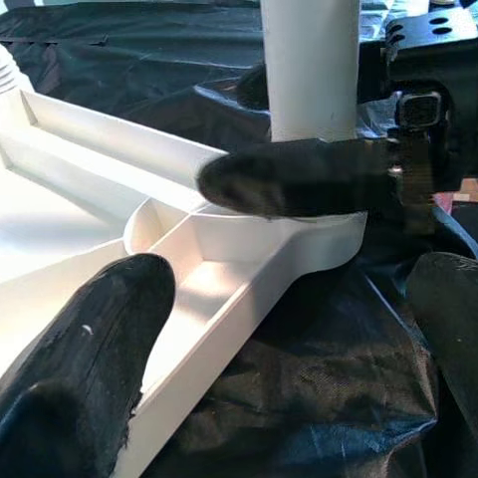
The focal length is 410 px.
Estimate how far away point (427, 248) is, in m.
0.196
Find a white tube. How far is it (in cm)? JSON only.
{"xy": [311, 35], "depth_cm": 13.5}
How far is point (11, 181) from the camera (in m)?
0.268
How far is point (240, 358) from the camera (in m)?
0.162
